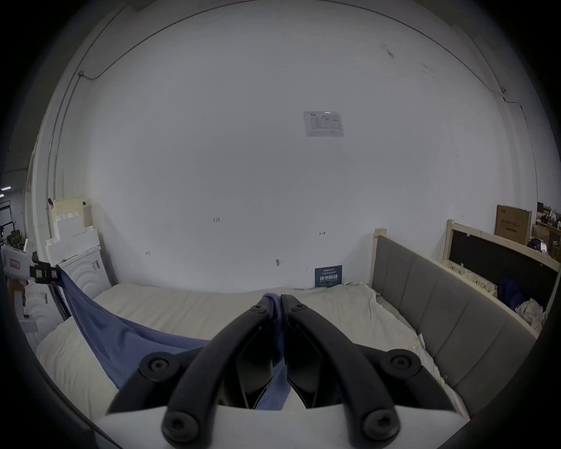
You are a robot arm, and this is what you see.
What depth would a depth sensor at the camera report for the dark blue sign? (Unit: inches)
around 39.3 in
